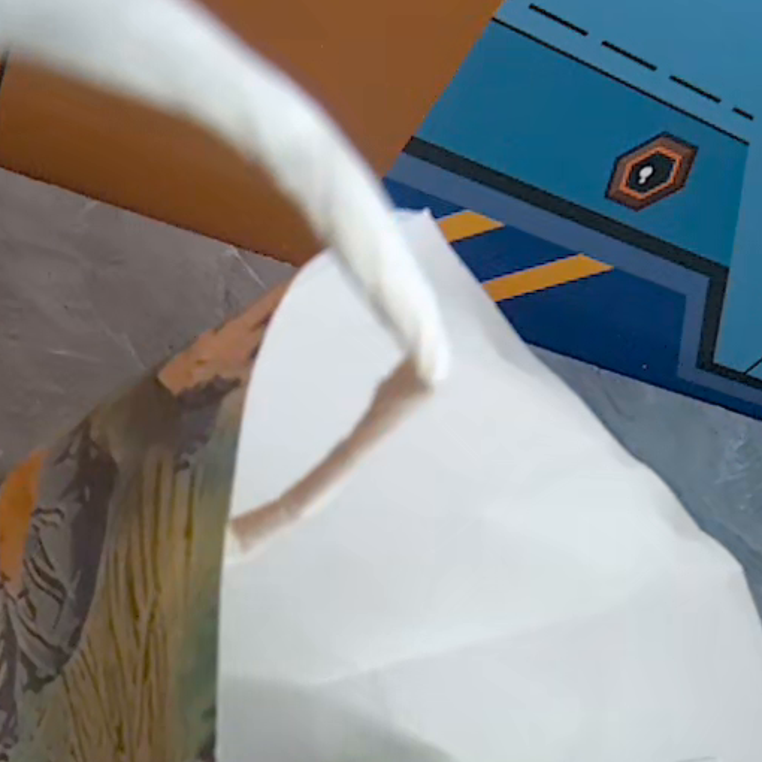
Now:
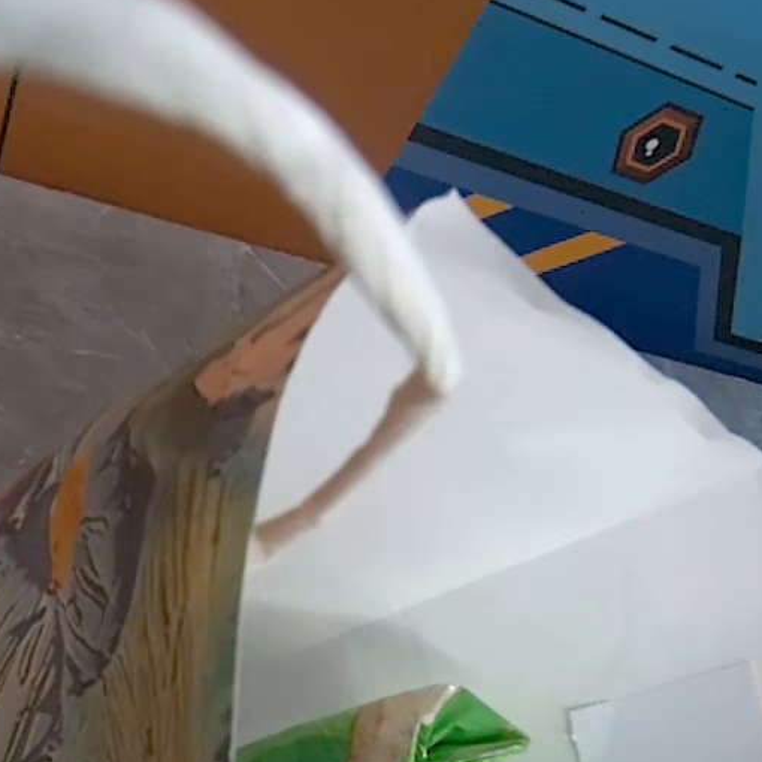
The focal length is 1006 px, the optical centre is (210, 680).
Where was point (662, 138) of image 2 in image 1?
[656, 166]
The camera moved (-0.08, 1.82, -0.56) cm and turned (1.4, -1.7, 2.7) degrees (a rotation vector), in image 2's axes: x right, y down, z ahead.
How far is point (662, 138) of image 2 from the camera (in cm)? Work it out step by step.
Match in image 1: (656, 166)
Lens distortion: small, but non-square pixels can throw off triangulation
Depth by eye ≈ 54.8 cm
